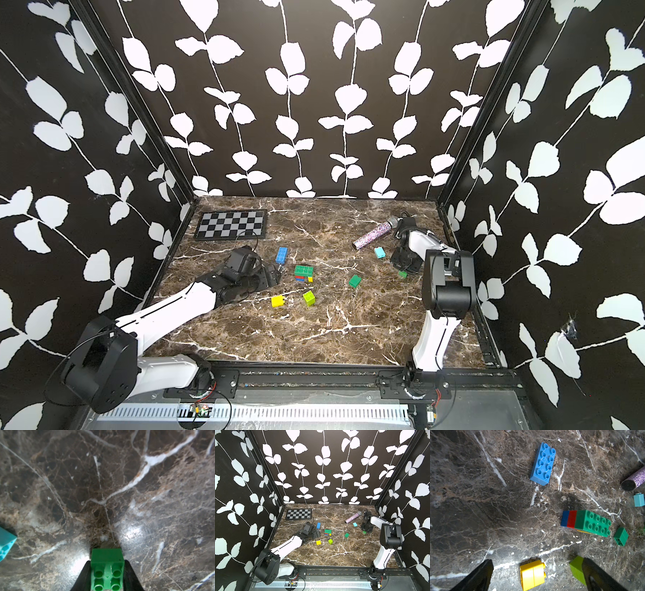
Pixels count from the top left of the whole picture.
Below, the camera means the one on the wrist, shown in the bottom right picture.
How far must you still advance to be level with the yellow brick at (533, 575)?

2.9 cm.

